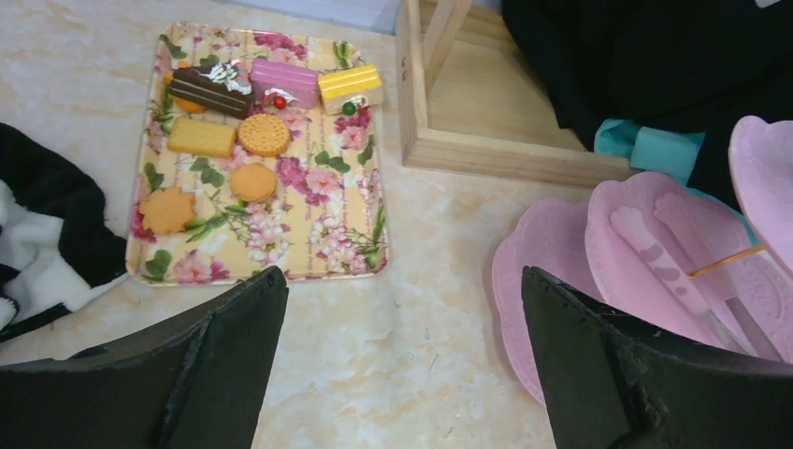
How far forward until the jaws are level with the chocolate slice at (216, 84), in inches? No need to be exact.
10 inches or so.
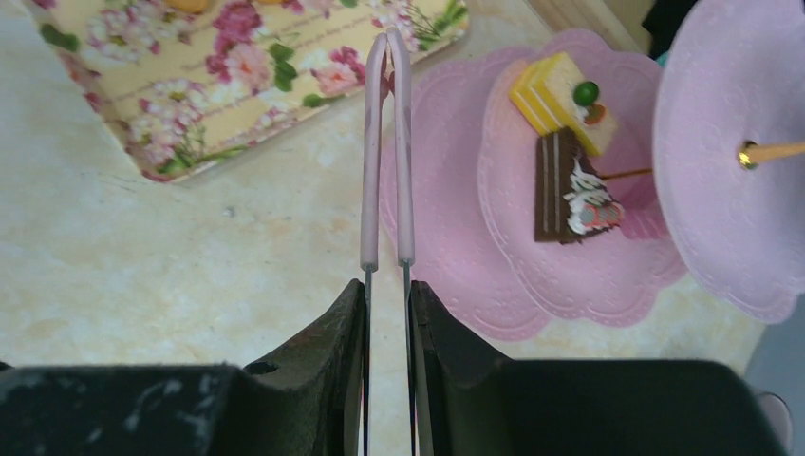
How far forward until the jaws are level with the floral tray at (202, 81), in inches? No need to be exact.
8 inches or so.
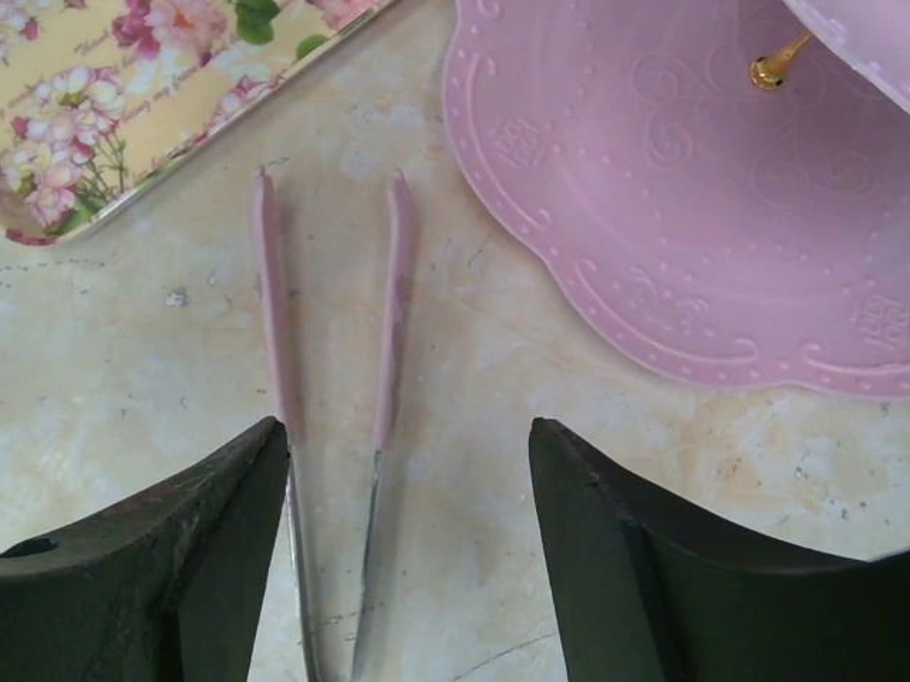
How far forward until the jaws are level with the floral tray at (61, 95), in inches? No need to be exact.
6 inches or so.
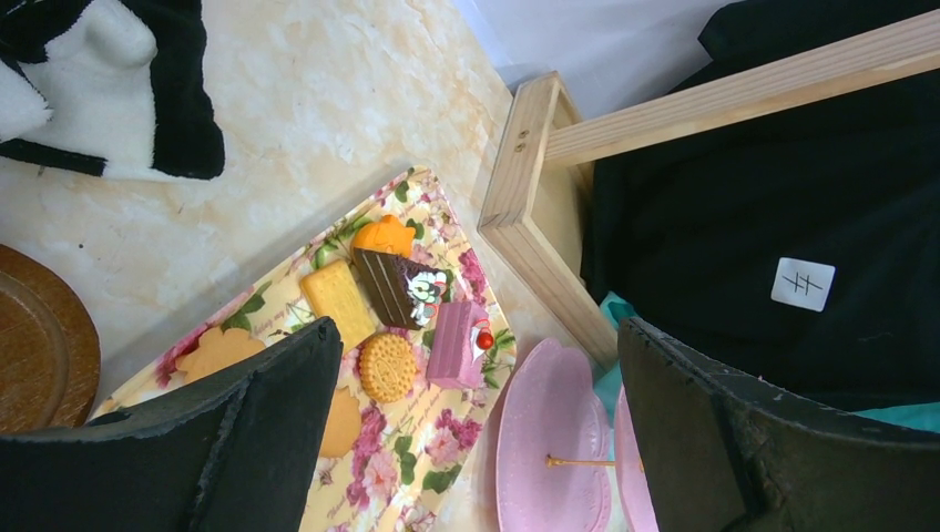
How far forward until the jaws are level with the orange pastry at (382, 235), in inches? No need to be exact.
6 inches or so.
